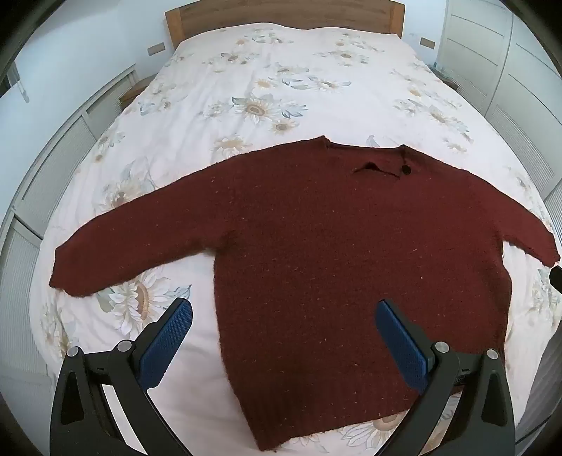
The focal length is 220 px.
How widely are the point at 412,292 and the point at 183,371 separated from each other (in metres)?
0.304

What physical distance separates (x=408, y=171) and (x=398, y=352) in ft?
1.165

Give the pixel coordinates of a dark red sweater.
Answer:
(316,253)

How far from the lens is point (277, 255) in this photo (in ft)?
0.891

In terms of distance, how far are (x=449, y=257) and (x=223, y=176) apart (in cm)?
38.4

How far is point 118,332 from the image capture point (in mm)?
223

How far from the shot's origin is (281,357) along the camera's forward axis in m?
0.211

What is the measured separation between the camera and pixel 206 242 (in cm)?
28.2

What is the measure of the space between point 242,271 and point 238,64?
36.09 inches

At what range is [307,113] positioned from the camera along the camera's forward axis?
445 mm

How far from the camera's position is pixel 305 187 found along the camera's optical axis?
0.320 meters

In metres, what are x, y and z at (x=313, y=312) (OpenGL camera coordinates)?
(0.036, -0.086, -0.235)

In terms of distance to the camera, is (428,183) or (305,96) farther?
(305,96)

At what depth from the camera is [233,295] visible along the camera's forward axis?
250 millimetres

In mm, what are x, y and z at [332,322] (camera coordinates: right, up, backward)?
(57, -98, -228)

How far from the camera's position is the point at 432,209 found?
0.290 m

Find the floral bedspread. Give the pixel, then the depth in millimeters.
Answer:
(266,77), 593 millimeters

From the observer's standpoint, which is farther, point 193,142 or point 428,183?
point 193,142

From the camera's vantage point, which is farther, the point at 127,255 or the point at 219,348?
the point at 127,255
